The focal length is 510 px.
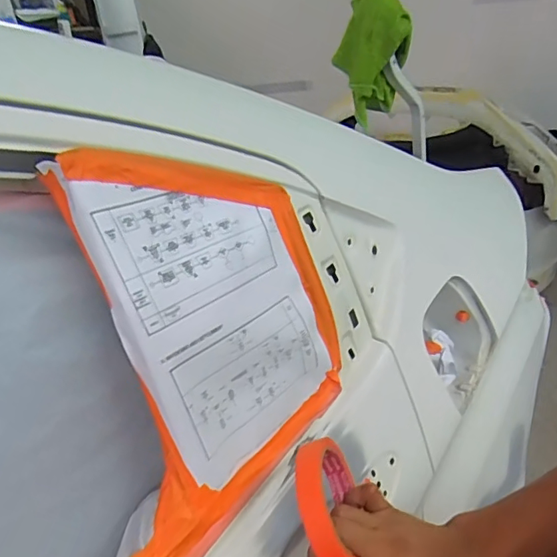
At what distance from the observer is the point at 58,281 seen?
38.5 cm

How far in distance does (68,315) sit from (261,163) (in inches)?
8.87

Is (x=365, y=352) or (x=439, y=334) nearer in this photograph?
(x=365, y=352)

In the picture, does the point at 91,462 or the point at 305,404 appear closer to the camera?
the point at 91,462

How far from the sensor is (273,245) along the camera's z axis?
493 mm

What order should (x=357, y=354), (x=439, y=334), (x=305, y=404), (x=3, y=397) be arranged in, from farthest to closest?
(x=439, y=334), (x=357, y=354), (x=305, y=404), (x=3, y=397)

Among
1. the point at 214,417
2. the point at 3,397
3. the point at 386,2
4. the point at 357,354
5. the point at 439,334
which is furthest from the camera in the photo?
the point at 386,2

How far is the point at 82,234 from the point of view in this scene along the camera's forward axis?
0.361m

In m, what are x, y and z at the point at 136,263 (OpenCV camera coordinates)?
(-0.101, -0.010, 0.376)

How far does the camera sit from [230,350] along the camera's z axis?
1.379 feet

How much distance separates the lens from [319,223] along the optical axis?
1.791ft

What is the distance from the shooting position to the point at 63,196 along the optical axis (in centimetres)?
36.5

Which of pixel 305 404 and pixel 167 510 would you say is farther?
pixel 305 404

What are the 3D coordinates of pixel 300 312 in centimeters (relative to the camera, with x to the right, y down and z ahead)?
(2.2, 3.4, 49.7)

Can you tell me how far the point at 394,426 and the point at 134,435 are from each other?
288 millimetres

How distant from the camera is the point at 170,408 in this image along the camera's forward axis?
0.375 meters

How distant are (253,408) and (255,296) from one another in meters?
0.098

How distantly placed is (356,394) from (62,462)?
28.7 cm

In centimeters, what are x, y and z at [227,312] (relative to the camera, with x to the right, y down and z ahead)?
(-4.2, 2.9, 42.2)

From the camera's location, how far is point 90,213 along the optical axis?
360 millimetres

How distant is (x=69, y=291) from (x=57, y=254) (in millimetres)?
30

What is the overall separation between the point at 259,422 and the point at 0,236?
24.4cm

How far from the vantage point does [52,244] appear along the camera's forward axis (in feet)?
1.294
